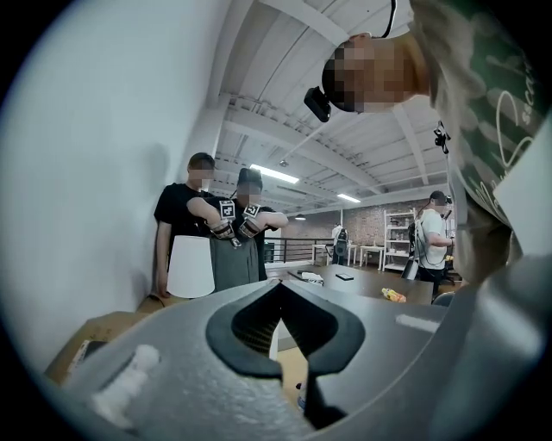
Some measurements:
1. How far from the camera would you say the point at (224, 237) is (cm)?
The point at (224, 237) sits about 60.2 centimetres away.
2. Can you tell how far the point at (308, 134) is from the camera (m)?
It's roughly 2.243 metres from the lens.
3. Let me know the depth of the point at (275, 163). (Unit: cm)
Around 345.4 centimetres.
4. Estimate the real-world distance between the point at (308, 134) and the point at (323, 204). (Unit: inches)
Around 130.8 inches.
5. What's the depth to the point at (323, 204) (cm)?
It's about 513.6 centimetres away.
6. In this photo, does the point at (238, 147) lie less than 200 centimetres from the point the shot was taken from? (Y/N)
N
